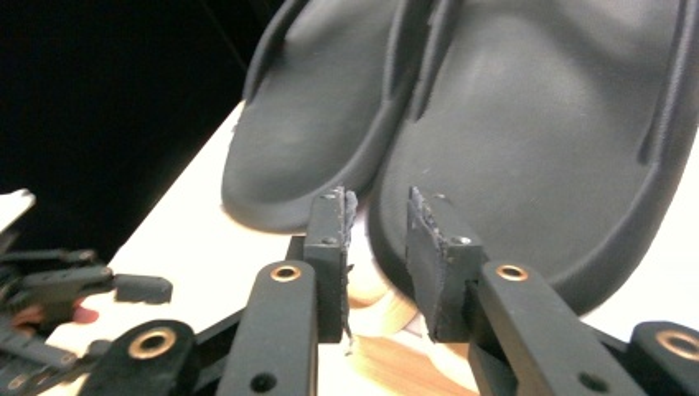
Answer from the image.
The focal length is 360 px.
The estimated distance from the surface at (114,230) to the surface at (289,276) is 52 in.
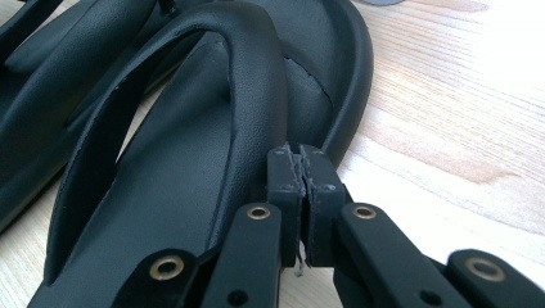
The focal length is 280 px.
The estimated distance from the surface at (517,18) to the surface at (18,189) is 12 in.
